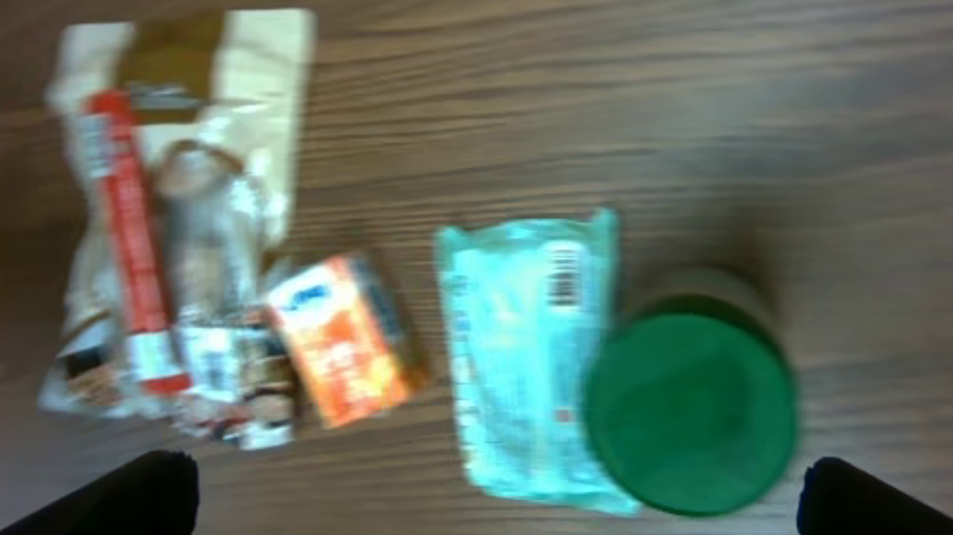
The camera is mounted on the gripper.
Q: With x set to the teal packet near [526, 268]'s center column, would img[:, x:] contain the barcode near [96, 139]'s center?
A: No.
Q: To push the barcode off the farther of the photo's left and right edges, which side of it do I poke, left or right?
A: Left.
